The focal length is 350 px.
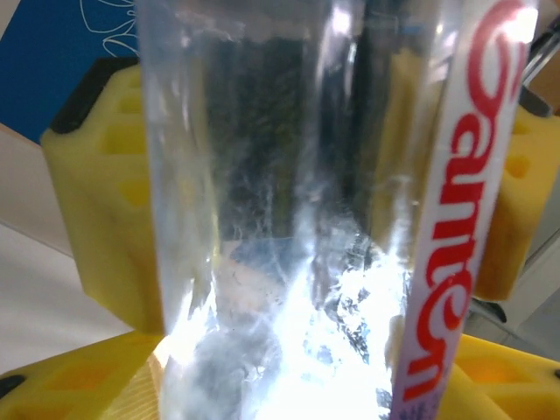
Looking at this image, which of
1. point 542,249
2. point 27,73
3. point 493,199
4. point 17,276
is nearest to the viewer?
point 493,199

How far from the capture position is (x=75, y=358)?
7.1 centimetres

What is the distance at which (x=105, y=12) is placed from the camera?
57.0cm

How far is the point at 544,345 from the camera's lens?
220.6cm

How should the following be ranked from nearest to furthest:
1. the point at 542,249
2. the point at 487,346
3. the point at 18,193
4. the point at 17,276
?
the point at 487,346, the point at 17,276, the point at 18,193, the point at 542,249

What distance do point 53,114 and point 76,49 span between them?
0.12 meters

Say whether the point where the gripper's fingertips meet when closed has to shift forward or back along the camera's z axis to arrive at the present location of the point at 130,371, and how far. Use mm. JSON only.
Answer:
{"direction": "back", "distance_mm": 29}

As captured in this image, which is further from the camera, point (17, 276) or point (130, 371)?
point (17, 276)

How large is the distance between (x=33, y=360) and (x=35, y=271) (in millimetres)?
168

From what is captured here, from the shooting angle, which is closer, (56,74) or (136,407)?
(136,407)

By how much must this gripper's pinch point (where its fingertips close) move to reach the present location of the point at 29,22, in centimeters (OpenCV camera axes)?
(-41.4, -34.2, 46.6)

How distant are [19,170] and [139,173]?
29.33 inches

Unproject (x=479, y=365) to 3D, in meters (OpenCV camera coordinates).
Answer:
(0.041, 0.032, 0.070)

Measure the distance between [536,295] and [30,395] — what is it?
2.65 meters

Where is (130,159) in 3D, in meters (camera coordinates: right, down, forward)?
(-0.024, -0.008, 0.056)

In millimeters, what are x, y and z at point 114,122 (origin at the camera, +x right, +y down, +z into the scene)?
(-31, -16, 64)

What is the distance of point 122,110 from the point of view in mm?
68

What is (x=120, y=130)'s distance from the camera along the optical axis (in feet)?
0.20

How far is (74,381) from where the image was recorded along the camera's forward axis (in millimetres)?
69

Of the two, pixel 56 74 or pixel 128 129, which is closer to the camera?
pixel 128 129

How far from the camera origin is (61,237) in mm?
688

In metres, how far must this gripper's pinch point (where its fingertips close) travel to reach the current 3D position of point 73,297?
0.58

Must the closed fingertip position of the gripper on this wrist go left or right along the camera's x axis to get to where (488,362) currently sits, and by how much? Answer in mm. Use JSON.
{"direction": "right", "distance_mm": 41}

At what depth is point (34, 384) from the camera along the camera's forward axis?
0.06 metres

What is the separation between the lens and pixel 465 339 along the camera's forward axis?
0.08m

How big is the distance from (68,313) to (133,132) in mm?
576
